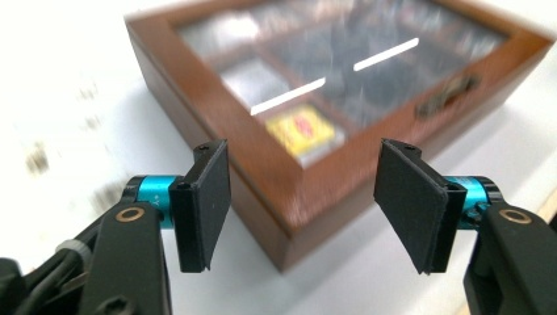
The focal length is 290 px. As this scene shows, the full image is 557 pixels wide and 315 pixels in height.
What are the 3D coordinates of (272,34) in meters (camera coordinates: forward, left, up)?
(0.213, 0.004, 0.091)

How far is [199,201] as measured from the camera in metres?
0.073

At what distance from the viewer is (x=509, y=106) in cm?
26.3

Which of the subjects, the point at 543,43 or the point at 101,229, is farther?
the point at 543,43

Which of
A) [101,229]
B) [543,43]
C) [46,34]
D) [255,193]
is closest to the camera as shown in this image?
[101,229]

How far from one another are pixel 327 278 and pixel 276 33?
6.82 inches

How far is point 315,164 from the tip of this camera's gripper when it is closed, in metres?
0.021

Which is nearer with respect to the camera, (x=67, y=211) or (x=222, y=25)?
(x=67, y=211)

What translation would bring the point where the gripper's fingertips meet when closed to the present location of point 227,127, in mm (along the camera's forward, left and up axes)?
(30, 36, 21)

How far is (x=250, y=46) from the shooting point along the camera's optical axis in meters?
0.200

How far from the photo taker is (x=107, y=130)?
213 millimetres

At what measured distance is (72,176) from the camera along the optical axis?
0.187m

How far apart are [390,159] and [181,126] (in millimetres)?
146

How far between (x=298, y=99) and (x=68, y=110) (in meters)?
0.186

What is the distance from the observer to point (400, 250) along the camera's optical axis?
0.558 ft

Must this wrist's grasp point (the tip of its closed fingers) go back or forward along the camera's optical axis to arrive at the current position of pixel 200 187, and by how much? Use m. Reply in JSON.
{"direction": "back", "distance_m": 0.039}

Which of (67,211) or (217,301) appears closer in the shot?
(217,301)

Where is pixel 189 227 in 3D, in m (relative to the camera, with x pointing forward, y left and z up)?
(0.074, 0.023, -0.019)

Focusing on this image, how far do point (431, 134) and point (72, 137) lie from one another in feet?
0.788

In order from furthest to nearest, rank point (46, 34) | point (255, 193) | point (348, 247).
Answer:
point (46, 34) → point (348, 247) → point (255, 193)

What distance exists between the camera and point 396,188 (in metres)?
0.092

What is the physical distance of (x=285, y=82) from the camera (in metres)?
0.179

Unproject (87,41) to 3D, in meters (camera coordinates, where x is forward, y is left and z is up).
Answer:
(0.286, 0.193, 0.117)

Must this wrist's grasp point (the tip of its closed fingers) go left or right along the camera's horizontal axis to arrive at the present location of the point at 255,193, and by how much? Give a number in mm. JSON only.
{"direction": "left", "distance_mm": 20}

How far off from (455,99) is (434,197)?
0.120 meters

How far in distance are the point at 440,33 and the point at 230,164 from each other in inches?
8.13

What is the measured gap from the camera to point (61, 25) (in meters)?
0.302
